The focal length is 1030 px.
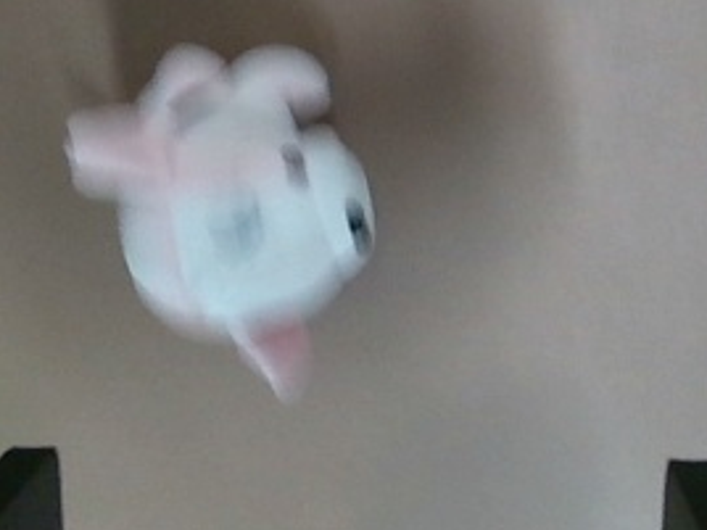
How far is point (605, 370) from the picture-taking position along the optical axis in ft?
2.16

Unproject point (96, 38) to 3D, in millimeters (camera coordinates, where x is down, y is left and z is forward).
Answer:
(-122, 137, 546)

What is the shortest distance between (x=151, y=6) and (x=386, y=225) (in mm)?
181

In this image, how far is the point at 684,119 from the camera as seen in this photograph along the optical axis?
55.2 cm

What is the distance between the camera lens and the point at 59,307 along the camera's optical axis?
658 mm

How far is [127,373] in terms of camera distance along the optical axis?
682 mm

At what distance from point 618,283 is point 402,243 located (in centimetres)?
13.5

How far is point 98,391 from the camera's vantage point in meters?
0.69

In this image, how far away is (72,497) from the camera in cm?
75.7

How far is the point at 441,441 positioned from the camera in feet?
2.30

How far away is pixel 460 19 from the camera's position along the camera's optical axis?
52.4cm

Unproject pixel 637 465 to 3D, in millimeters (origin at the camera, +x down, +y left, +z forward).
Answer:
(135, -194, 704)

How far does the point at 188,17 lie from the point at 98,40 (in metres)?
0.05

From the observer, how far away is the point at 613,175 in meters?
0.57

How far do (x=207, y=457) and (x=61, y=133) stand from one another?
0.26 metres

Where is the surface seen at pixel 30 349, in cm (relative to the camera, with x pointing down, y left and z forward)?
(5.2, 20.5, 68.1)

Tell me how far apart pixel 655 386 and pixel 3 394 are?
42.6 cm
